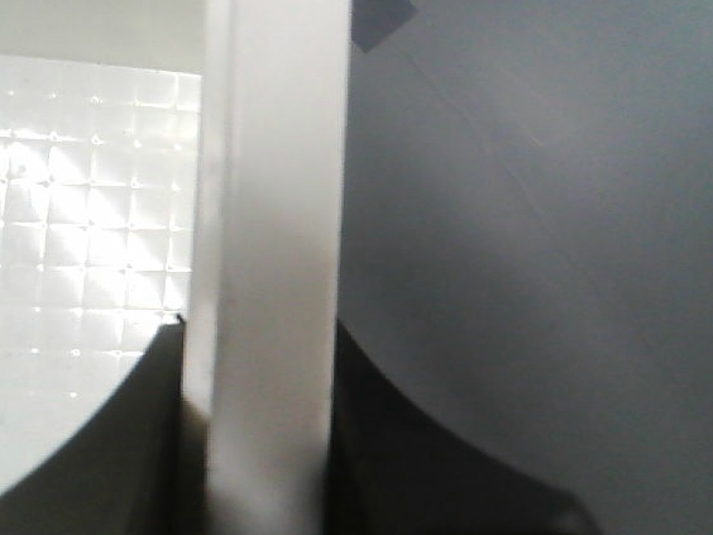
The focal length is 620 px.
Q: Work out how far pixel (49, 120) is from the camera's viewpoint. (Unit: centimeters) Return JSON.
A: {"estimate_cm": 27.7}
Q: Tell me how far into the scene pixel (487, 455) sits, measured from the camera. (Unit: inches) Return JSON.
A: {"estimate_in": 3.1}
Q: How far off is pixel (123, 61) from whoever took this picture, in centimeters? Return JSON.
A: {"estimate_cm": 27.8}
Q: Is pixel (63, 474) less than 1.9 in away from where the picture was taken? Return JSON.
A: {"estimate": false}
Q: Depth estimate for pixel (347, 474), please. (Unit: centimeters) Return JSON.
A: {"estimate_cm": 7.8}
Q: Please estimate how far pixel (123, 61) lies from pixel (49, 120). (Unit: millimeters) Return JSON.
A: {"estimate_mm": 41}
